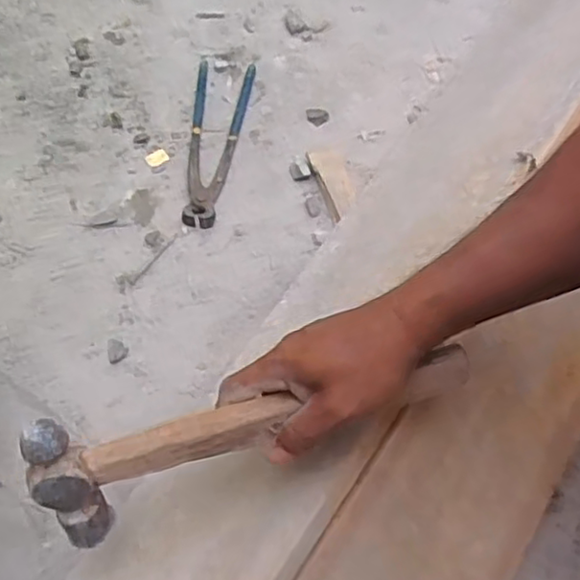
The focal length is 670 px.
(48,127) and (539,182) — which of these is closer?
(539,182)

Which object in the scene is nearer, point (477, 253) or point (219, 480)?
point (477, 253)

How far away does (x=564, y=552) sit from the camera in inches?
22.96

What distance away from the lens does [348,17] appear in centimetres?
82.6

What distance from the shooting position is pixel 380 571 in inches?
19.18

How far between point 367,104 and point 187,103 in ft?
0.681

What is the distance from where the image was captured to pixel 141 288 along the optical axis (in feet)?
2.190

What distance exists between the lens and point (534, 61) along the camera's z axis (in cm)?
68.9

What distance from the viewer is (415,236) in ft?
1.928

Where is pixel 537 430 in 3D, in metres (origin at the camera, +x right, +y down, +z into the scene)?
(0.207, 0.118, 0.562)

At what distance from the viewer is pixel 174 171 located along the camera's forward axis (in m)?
0.725

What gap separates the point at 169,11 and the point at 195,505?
0.580m

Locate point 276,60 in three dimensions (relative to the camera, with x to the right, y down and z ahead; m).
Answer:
(-0.017, -0.273, 0.796)

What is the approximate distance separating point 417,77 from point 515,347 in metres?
0.381

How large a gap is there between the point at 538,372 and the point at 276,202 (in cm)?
31.5

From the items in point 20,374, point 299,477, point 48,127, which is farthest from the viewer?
point 48,127

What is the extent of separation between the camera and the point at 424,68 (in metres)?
0.792

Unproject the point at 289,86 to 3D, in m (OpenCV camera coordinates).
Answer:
(-0.002, -0.235, 0.774)

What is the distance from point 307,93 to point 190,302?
28.8cm

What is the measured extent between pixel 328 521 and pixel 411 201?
0.301 metres

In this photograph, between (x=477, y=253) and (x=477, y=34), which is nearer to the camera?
(x=477, y=253)

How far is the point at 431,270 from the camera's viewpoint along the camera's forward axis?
1.364ft

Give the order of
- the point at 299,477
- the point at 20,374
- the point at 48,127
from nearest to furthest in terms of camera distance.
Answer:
1. the point at 299,477
2. the point at 20,374
3. the point at 48,127
